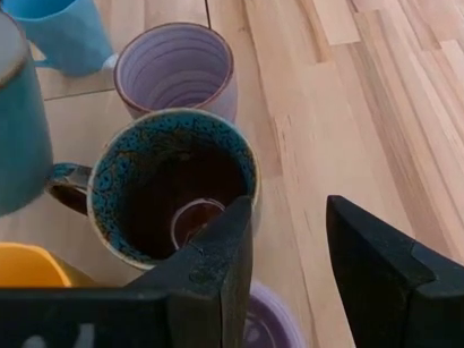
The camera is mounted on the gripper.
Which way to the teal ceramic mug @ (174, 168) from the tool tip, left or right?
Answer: left
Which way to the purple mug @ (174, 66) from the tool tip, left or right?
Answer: left
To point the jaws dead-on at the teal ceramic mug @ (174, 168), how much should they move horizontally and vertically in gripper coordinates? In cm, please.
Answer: 7.2 cm to the left, 5.3 cm down
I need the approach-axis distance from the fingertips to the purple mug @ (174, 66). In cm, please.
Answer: 20.9 cm
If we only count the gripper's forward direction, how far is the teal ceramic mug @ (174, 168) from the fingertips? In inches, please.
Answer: 6.0 in
